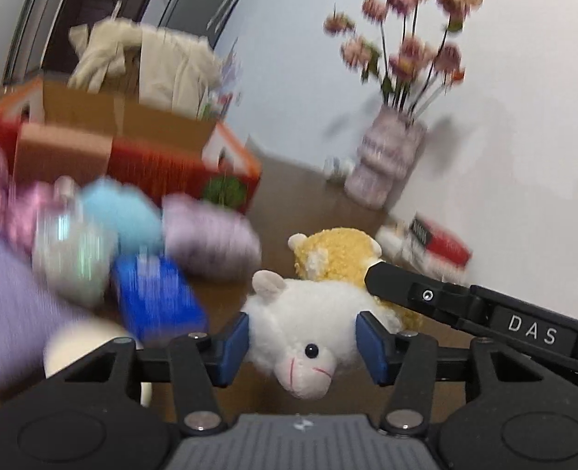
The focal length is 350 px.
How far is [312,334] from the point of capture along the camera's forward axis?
146mm

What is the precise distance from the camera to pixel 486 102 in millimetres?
637

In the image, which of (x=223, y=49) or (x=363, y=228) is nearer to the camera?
(x=363, y=228)

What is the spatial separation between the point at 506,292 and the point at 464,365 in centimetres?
61.0

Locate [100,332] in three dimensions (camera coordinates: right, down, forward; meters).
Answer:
(-0.112, 0.057, 0.176)

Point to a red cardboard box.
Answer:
[177, 162]

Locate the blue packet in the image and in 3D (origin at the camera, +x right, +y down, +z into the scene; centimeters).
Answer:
(158, 296), at (-9.0, 4.2, 22.4)

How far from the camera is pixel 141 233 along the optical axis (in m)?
0.274

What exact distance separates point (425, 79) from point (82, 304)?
0.791m

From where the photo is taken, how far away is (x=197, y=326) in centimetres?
22.8

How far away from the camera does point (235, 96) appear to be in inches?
76.59

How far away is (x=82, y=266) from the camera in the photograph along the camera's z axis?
0.644 feet

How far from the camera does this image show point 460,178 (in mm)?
684

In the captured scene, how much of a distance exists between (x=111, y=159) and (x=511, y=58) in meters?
0.791

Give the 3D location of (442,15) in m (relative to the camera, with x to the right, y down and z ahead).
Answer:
(0.408, -0.599, 0.731)

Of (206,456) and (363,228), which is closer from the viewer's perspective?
(206,456)

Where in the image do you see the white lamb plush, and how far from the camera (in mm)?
(302,333), 145 mm

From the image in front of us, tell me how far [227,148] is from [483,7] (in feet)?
2.461

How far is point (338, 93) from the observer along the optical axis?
110.7 cm
